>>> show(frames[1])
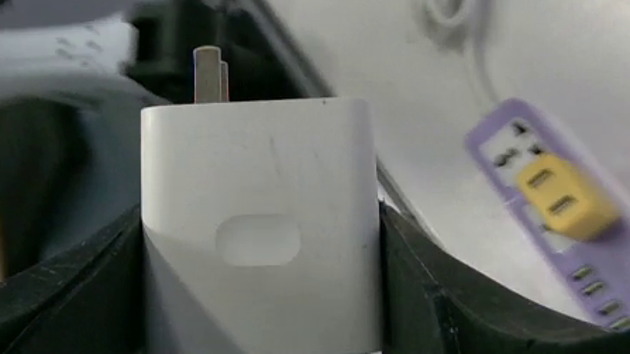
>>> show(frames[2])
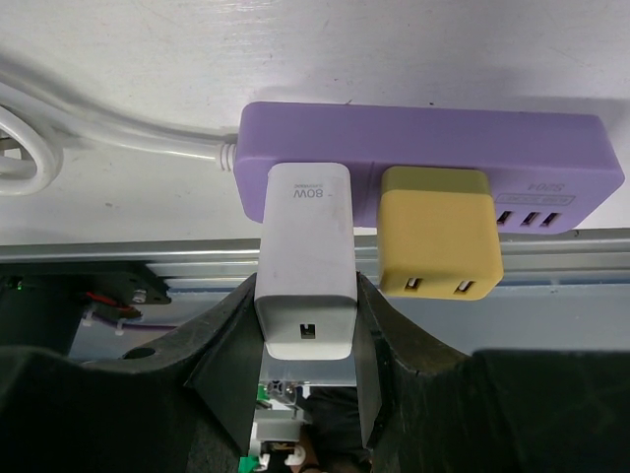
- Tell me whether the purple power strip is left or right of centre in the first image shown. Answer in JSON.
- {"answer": "right"}
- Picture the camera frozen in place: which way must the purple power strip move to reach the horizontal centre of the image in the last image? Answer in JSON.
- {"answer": "left"}
